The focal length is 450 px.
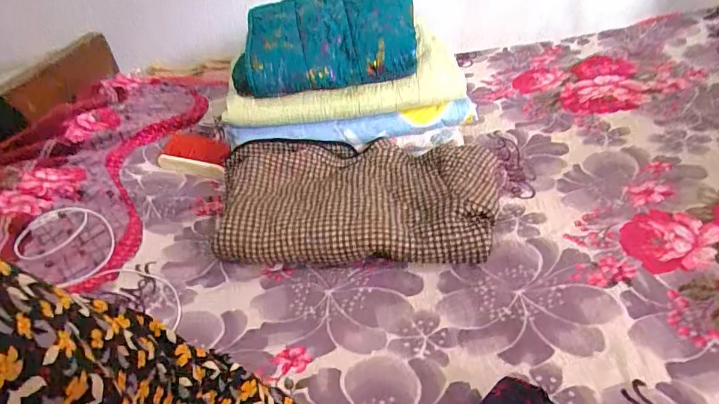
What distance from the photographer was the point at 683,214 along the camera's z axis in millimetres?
710

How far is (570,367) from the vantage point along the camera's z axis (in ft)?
1.73

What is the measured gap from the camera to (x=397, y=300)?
2.180 feet

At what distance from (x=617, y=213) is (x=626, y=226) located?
0.109 feet

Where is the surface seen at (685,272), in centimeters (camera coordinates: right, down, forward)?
(45.2, 9.8, 61.9)

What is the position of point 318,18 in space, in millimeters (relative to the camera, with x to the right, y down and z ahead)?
(-77, -344, 835)

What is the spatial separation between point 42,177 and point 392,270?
2.395 feet

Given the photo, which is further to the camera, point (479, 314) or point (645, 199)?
point (645, 199)

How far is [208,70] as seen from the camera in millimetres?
1405

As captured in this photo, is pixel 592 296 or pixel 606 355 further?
pixel 592 296

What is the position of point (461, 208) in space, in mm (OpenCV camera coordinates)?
(154, 10, 672)

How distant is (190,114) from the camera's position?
123.1 centimetres

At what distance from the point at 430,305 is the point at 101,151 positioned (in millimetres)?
815

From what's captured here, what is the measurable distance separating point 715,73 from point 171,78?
55.63 inches

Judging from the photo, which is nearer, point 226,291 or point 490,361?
point 490,361

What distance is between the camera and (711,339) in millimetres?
534

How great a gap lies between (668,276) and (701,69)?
0.71 m

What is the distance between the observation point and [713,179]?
756 millimetres

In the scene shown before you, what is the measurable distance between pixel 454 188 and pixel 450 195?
1.7cm

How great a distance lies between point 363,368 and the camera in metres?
0.58

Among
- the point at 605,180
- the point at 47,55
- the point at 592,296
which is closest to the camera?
the point at 592,296

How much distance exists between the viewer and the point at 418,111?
892mm

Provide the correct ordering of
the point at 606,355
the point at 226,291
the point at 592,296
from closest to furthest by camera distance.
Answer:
1. the point at 606,355
2. the point at 592,296
3. the point at 226,291
